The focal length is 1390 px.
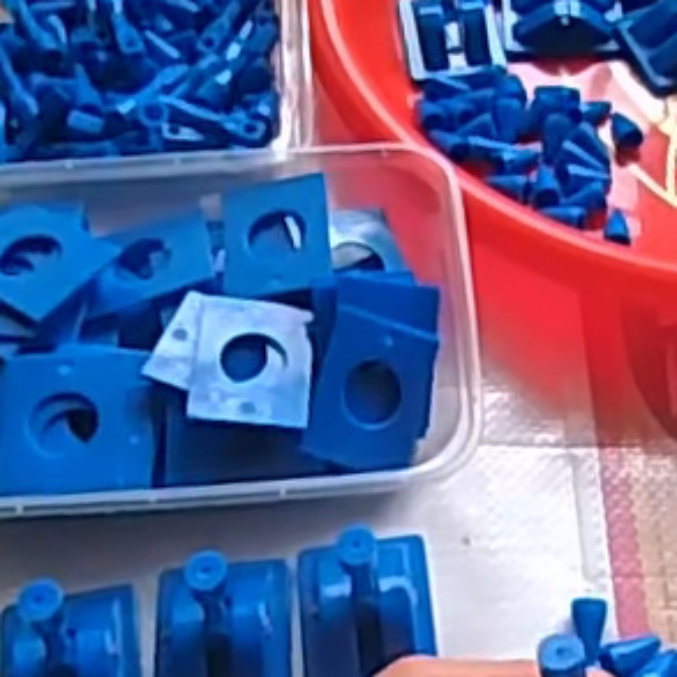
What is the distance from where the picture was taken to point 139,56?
1.545 ft

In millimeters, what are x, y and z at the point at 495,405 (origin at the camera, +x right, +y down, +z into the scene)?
(46, 19, 411)

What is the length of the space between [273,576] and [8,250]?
0.405 ft

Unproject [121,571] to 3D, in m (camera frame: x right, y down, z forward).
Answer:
(-0.057, 0.061, 0.391)

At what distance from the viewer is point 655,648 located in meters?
0.360

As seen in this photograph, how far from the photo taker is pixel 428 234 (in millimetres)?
417

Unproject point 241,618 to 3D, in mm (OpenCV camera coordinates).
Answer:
(-23, 68, 362)

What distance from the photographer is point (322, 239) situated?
410 mm

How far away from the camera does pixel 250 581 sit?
379 mm

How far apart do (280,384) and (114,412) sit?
0.044 meters

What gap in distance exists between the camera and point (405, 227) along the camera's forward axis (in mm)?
425

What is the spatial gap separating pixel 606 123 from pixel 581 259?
0.061m

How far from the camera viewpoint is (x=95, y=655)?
1.183ft

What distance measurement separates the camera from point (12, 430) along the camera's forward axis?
15.13 inches

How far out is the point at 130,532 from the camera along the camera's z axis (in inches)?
15.83

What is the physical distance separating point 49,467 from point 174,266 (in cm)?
7.3

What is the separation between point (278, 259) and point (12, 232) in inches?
3.14
